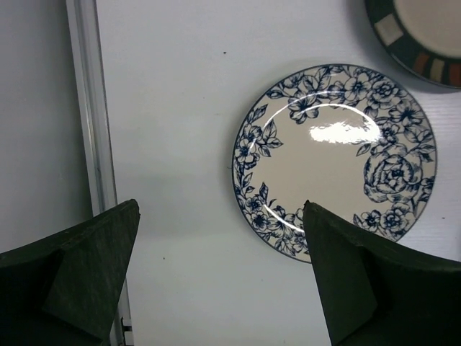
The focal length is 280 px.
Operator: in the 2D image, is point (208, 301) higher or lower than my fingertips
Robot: lower
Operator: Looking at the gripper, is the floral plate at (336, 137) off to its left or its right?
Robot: right
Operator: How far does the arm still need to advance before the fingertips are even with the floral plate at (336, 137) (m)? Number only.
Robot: 0.148
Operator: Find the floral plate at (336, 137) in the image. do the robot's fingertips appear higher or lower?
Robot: lower
